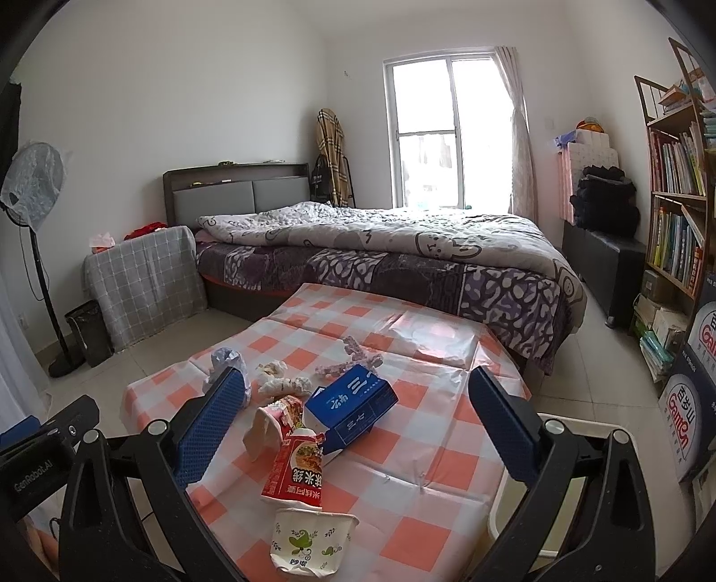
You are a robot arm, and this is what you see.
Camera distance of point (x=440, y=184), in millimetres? 2622 millimetres
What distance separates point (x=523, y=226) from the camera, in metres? 1.197 metres
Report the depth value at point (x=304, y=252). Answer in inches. 41.0 inches
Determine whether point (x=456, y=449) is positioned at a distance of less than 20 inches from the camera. yes
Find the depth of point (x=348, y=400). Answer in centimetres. 34.6 centimetres
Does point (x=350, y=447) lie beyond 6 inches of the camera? yes
